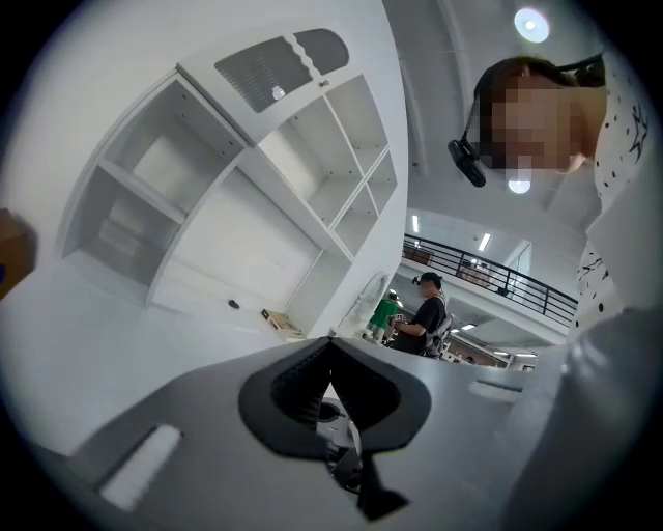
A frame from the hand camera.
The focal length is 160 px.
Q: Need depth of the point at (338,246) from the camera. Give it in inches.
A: 27.9 in
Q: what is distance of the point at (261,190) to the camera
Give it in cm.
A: 59.4 cm
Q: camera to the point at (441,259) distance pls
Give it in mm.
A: 3925 mm
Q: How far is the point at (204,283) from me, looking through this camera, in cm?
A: 52.6 cm
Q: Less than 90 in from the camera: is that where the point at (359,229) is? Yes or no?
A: Yes
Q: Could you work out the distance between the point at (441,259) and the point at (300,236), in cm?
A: 454.8 cm
